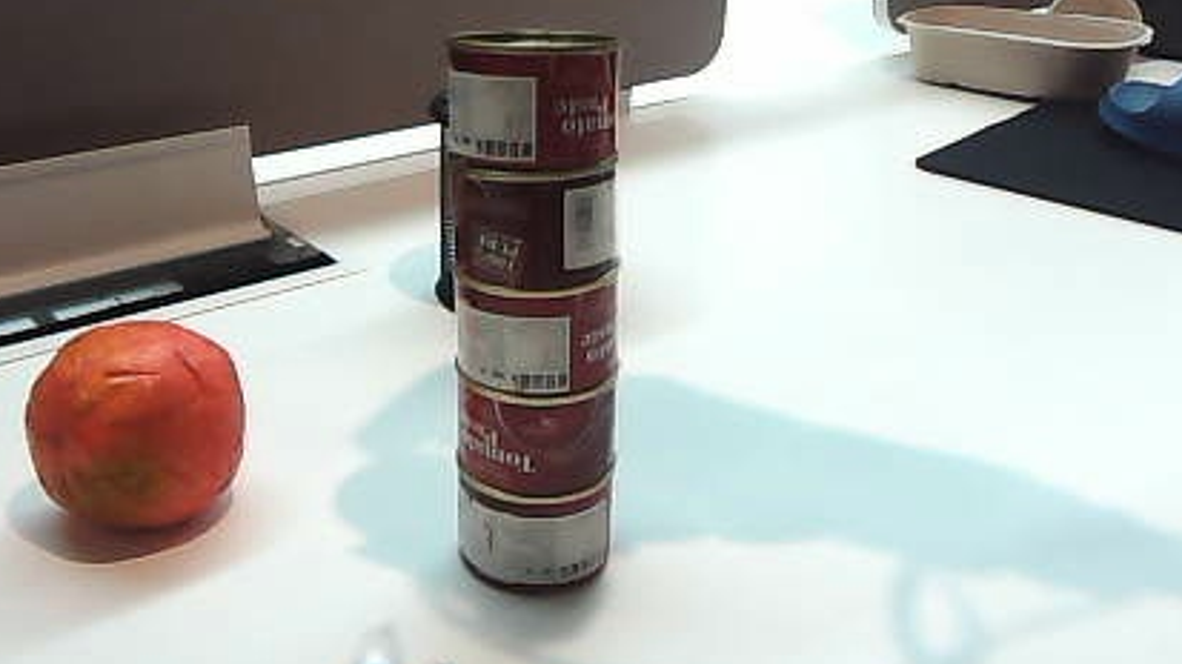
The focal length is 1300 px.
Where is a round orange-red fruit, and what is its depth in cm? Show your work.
Pixel: (138, 399)
Endpoints: (27, 425), (244, 425)
Span in pixels = 244 - 27 = 217 px
Physical span ≈ 7.0 cm
Depth = focal length · physical span / span in pixels = 1300 · 7.0 / 217 = 41.9 cm
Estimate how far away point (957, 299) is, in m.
0.659
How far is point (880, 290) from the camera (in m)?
0.670
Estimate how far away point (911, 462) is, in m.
0.508
